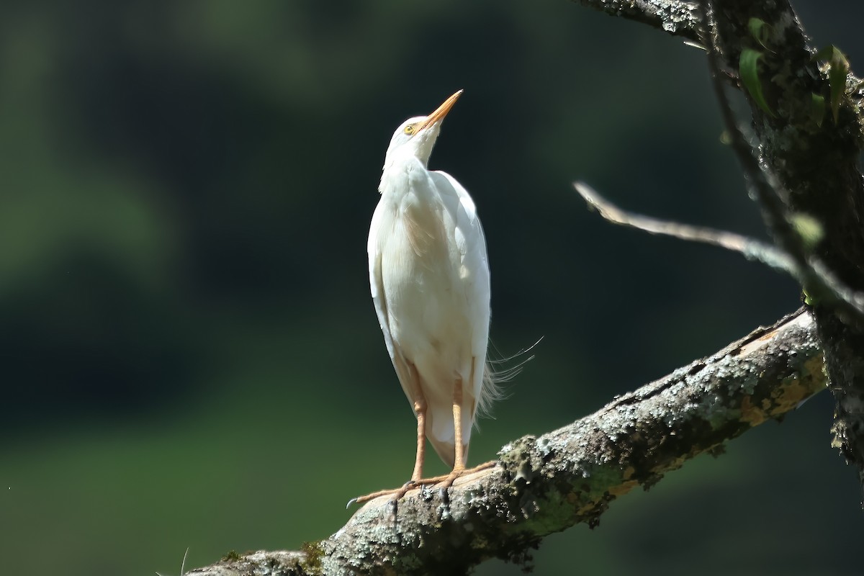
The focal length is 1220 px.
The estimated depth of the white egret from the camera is 1.3m.
